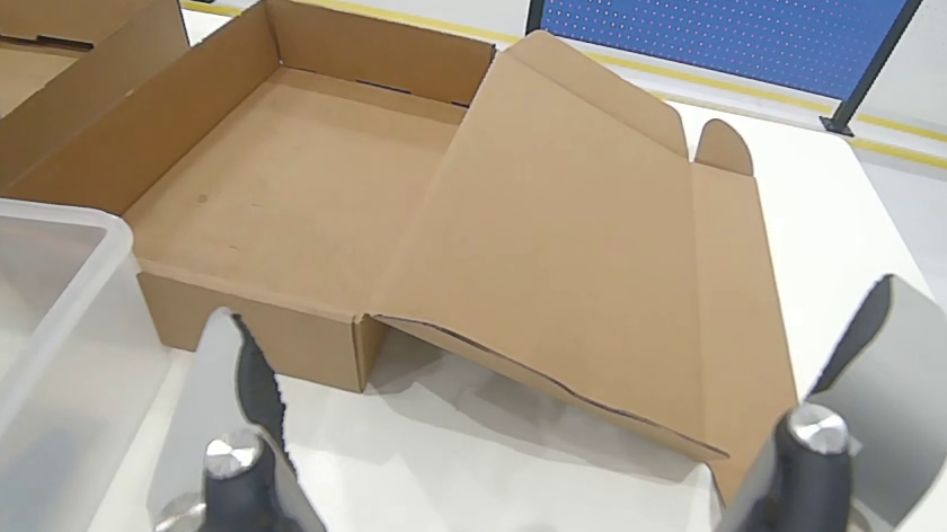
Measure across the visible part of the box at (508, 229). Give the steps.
True size ≈ 48.4 cm
Endpoints: (97, 118), (777, 303)
Size in pixels = sqrt((777 - 97)^2 + (303 - 118)^2) = 705 px
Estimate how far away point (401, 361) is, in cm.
32.2
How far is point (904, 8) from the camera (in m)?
2.114
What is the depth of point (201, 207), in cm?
37.4
